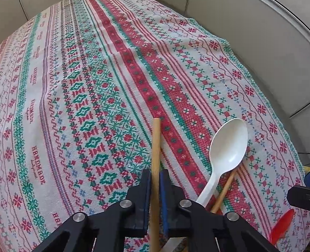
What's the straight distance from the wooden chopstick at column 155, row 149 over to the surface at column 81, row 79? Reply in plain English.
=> It comes to 4.7 inches.
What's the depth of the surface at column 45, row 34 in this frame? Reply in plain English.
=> 8.4 inches, roughly.
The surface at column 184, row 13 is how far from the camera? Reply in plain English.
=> 26.8 inches.
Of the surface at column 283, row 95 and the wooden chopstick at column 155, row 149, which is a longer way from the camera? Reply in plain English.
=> The surface at column 283, row 95 is deeper.
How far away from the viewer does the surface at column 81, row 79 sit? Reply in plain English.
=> It's roughly 6.2 inches from the lens.
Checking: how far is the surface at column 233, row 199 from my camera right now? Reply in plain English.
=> 4.7 inches.
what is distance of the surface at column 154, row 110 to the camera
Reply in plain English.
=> About 5.9 inches from the camera.
